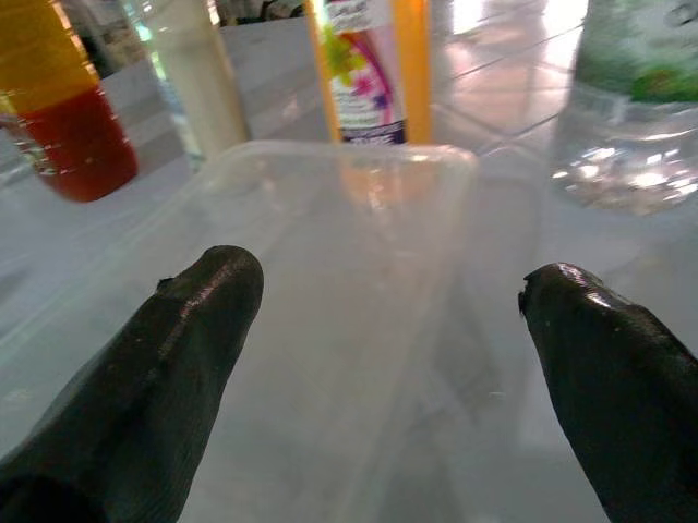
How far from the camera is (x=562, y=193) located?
223mm

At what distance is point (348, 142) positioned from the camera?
217 mm

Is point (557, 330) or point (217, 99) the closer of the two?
point (557, 330)

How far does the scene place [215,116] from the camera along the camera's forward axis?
23.0 cm

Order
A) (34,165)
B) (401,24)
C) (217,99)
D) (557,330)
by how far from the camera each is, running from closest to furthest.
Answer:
1. (557,330)
2. (401,24)
3. (217,99)
4. (34,165)

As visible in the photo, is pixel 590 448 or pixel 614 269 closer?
pixel 590 448

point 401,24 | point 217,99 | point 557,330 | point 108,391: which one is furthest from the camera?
point 217,99

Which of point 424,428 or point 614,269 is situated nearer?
point 424,428

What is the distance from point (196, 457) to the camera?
0.072m

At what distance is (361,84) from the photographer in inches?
7.68

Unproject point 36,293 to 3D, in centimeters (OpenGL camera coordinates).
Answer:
(-15.6, -1.8, -21.9)

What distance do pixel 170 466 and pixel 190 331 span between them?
0.019 m

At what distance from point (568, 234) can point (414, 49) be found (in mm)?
107

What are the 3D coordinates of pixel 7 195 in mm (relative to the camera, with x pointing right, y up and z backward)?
(-250, 45, -320)

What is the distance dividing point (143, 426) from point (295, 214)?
18.6 centimetres

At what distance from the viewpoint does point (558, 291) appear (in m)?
0.088

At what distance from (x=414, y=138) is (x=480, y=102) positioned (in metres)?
0.134

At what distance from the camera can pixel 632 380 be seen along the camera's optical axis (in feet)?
0.216

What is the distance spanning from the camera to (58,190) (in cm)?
29.0

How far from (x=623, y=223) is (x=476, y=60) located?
25.2 centimetres

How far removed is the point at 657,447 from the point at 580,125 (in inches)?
6.66

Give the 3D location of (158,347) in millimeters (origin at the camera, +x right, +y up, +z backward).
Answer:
(-27, -13, -63)

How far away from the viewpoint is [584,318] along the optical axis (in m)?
0.078
